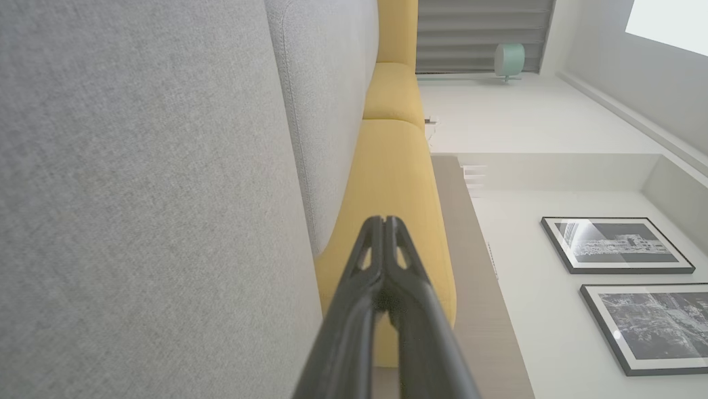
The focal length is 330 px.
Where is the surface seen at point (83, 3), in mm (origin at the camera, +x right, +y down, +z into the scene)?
(-111, -80, 138)

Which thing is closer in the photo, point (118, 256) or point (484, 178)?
point (118, 256)

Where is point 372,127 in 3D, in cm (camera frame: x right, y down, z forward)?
(9.3, -34.3, 158.4)

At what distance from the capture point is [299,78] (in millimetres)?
565

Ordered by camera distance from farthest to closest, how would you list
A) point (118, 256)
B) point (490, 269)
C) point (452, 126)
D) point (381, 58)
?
point (381, 58), point (452, 126), point (490, 269), point (118, 256)

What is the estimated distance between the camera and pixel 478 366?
89.9 centimetres

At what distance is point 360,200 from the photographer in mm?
1077

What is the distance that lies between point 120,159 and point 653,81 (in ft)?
10.62

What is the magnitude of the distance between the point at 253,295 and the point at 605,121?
293.6cm

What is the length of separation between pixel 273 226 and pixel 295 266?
0.292 feet

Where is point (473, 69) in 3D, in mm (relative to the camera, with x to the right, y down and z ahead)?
(1340, -1463, 3606)

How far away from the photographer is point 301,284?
1.448 ft

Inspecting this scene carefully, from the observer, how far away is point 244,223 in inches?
10.83

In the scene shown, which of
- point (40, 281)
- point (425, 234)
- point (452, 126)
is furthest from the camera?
point (452, 126)

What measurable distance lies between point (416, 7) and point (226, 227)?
2874mm

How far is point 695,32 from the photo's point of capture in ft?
6.22

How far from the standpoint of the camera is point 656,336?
3.773ft

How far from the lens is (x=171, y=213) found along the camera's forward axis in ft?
0.63

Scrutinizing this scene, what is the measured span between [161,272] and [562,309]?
62.21 inches

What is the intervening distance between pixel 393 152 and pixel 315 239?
0.73 metres

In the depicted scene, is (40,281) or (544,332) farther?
(544,332)

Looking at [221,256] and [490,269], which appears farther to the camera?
[490,269]

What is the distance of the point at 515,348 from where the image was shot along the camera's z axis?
3.071ft
